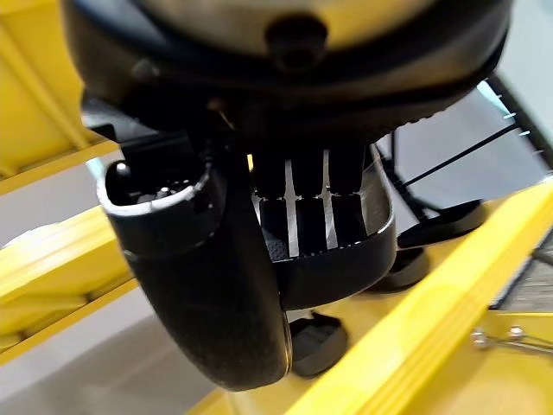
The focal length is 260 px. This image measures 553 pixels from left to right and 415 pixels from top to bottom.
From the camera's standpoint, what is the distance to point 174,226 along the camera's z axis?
0.175 ft

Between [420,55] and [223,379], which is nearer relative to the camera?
[420,55]

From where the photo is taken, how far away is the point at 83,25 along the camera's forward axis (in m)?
0.043

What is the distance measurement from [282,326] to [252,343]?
0.035 feet

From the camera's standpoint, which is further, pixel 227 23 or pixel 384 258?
pixel 384 258

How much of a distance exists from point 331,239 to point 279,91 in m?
0.052

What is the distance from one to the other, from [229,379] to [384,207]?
0.237ft

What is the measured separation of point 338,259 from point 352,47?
0.058 m

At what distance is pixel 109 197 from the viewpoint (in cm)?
5.4

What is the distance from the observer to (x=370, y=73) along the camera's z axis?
47 millimetres

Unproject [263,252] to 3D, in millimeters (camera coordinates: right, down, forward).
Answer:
(-3, 9, 68)

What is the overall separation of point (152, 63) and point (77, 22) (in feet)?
0.048

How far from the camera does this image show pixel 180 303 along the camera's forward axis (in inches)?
2.42

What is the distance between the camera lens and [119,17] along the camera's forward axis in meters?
0.044

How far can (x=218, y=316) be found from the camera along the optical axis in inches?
2.52

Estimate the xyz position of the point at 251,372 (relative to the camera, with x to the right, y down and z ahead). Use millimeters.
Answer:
(-7, 45, 75)

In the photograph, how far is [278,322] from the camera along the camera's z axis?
0.073 m

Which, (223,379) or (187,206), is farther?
(223,379)

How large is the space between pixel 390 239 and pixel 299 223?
0.033m

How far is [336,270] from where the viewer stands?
0.274 ft

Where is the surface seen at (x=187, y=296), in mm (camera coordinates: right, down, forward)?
(-20, 19, 61)
